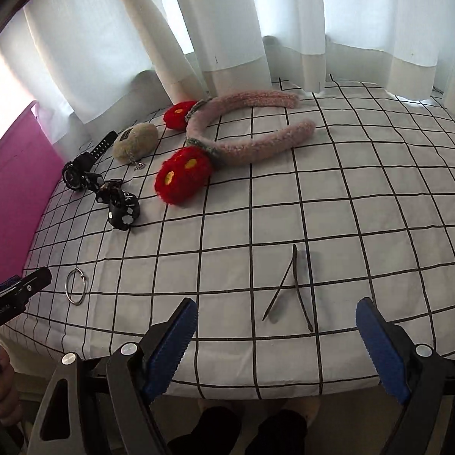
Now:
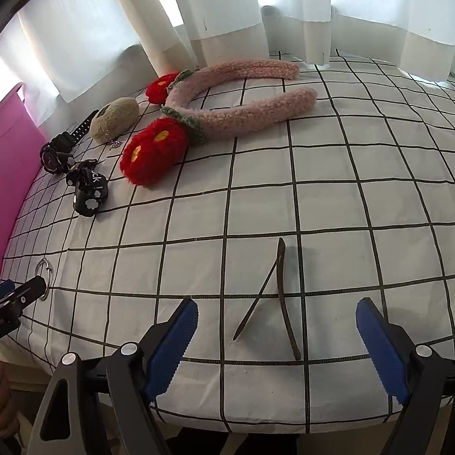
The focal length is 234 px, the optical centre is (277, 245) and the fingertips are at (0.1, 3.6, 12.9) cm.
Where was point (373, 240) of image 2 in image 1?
[362, 243]
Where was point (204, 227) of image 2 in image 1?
[232, 238]
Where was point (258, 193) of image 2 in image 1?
[274, 211]
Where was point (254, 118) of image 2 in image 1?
[266, 149]
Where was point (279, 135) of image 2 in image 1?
[286, 161]
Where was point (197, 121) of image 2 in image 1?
[220, 151]
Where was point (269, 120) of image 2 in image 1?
[278, 149]
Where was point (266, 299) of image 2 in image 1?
[285, 289]
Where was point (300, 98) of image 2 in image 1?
[303, 130]
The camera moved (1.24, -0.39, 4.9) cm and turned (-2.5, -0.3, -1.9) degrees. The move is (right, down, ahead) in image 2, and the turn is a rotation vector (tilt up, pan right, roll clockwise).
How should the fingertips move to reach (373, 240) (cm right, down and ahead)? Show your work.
In image 1: (362, 243)
Lens distortion: small
Without the rotation = (362, 243) rotated by (2.5, 0.3, 1.9) degrees = (364, 236)
Disparity in x = 364 - 373 = -9 px, too small to triangulate
Depth: about 13.9 cm
Right of the camera: about 6.0 cm
Down from the camera: about -0.3 cm
From the fingertips = (right, down, depth) - fingertips = (6.0, -0.3, 13.9) - (0.1, 3.6, 12.9) = (5.9, -3.9, 1.0) cm
Between the fingers? no
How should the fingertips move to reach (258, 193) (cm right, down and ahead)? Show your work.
In image 1: (274, 211)
Lens distortion: small
Without the rotation = (274, 211) rotated by (2.5, 0.3, 1.9) degrees = (277, 200)
Disparity in x = 277 - 258 = 19 px
Pixels from centre = 277 - 277 = 0 px
Depth = (focal length * move right - pixels from centre * move ahead) / disparity = (234 * 1.24 - 0 * 4.9) / 19 = (290.16 - 0) / 19 = 290.16 / 19 = 15.3 cm
Right of the camera = (x - centre x) * depth / focal length = (258 - 277) * 15.3 / 234 = -1.2 cm
Down from the camera = (y - centre y) * depth / focal length = (193 - 245) * 15.3 / 234 = -3.4 cm
From the fingertips = (right, down, depth) - fingertips = (-1.2, -3.4, 15.3) - (0.1, 3.6, 12.9) = (-1.3, -7.0, 2.4) cm
Between the fingers? no
